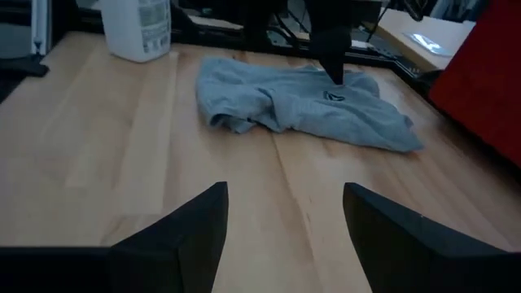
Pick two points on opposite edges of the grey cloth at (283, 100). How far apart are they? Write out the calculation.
Actual span ≈ 32.9 cm
Opposite edges: (197, 90), (401, 114)
Span in the image = √((401 - 197)² + (114 - 90)²) = 205 px
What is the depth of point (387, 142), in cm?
39.7
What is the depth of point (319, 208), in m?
0.29
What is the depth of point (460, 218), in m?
0.32
